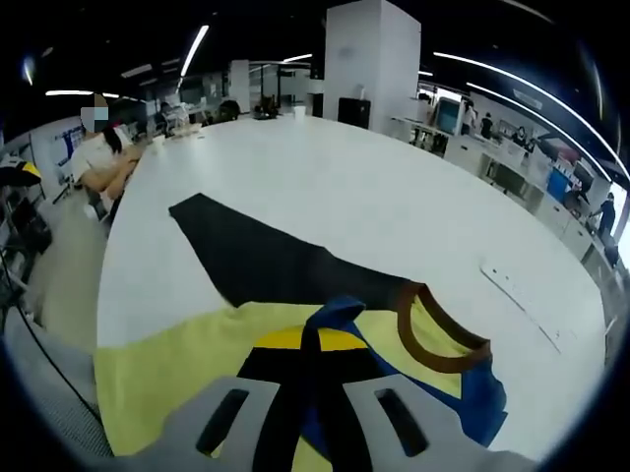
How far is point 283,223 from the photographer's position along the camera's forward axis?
0.35m

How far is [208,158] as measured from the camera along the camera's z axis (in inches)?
24.60

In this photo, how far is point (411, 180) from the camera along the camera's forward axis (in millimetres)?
516

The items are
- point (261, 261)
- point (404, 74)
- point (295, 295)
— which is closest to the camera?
point (295, 295)

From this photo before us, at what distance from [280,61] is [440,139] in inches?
199.34

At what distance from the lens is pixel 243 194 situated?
42.3 centimetres

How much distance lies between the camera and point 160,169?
587 mm

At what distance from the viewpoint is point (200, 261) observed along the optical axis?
276 millimetres

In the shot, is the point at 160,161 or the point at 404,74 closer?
the point at 160,161

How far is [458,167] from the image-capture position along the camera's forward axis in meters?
0.68

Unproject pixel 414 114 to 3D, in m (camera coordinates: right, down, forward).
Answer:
(1.186, -1.400, 1.861)

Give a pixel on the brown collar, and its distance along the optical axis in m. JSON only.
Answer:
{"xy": [439, 332], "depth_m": 0.191}

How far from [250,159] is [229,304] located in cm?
49.2

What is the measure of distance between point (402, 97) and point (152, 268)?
3.21 m

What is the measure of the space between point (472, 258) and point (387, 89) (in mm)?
2710

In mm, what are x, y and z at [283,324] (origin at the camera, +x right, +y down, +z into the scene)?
(-28, 92, 206)

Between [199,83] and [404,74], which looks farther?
[199,83]

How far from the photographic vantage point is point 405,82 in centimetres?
209.6
